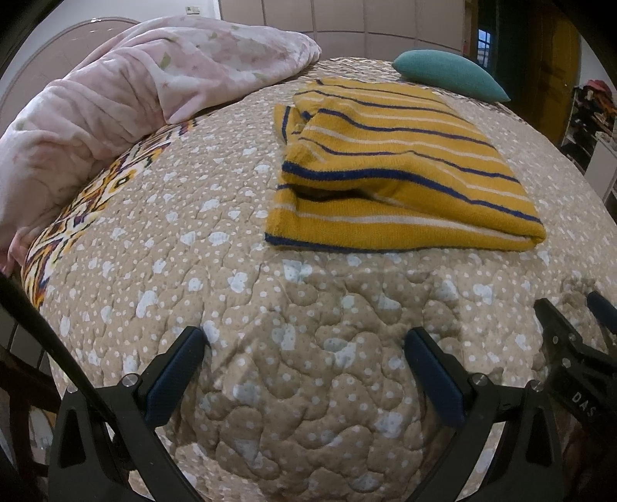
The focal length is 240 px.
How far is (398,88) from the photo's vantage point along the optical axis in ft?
0.684

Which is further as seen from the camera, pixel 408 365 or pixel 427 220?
pixel 427 220

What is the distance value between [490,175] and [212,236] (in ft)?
0.691

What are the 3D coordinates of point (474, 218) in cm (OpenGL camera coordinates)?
(10.5, 2.5, -11.9)

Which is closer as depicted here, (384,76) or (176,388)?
(176,388)

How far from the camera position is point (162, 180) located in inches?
8.44

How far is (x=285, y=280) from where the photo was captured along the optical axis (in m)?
0.123

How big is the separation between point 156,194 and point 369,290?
0.215 meters

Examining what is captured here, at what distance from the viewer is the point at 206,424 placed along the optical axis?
0.080 metres

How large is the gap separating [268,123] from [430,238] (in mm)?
265

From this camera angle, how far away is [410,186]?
0.124 meters

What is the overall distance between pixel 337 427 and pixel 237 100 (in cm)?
58.6

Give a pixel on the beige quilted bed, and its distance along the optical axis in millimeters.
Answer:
(216, 255), 137 millimeters

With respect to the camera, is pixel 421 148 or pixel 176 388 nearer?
pixel 176 388

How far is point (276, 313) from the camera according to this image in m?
0.110

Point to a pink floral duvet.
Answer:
(127, 97)

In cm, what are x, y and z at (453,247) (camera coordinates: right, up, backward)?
(9.4, 0.7, -13.0)

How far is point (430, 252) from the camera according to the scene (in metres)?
0.130

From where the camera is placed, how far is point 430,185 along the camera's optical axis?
0.121 metres
